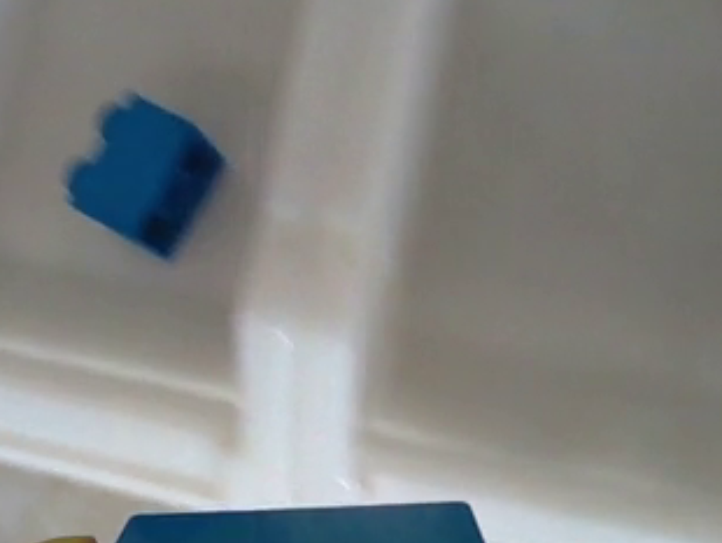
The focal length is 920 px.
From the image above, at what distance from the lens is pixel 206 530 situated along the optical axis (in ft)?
0.306

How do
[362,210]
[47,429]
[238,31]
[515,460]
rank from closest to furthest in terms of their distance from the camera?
[362,210]
[47,429]
[515,460]
[238,31]

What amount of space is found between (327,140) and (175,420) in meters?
0.071

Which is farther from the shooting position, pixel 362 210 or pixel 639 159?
pixel 639 159

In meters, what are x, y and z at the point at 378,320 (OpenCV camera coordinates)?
(0.004, 0.011, 0.211)

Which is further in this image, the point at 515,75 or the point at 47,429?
the point at 515,75

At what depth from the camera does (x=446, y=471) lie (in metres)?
0.187

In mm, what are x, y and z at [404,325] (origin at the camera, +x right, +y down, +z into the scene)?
(11, 13, 234)

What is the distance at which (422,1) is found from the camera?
0.556ft

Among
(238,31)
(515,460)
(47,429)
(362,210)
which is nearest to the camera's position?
(362,210)

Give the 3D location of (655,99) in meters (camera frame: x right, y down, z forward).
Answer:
(0.074, -0.044, 0.237)

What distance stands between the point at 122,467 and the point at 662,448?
0.414 ft

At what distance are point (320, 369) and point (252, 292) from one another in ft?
0.060

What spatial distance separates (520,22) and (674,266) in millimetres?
74

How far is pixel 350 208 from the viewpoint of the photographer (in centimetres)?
16.1

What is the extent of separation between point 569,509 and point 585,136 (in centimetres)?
9.9

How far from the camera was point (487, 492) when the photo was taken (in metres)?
0.184

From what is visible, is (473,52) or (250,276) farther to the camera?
(473,52)

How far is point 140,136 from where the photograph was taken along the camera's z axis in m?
0.215

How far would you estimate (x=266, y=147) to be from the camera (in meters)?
0.245

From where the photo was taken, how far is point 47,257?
0.805ft

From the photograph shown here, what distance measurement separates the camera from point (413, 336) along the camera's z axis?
233 mm

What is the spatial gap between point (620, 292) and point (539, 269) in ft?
0.067
